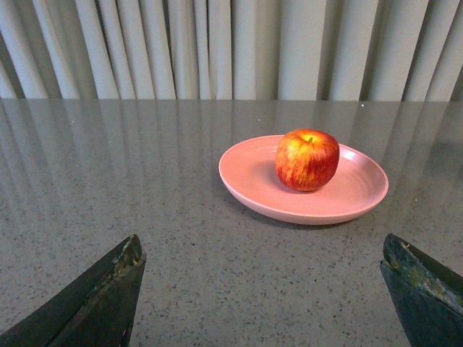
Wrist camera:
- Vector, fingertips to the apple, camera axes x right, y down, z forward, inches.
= 2.7, -1.6, 7.9
